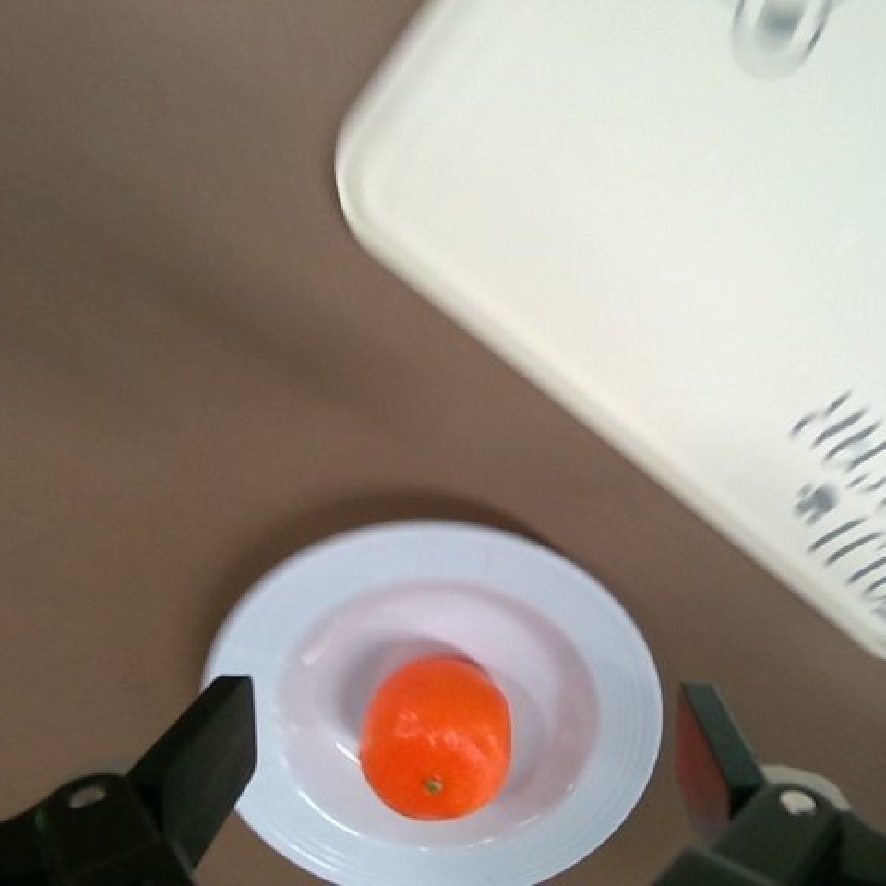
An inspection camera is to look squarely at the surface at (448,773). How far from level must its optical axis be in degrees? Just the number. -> 80
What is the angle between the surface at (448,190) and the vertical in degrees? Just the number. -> 89
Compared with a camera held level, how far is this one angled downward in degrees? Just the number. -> 73
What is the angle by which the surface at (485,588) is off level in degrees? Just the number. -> 21
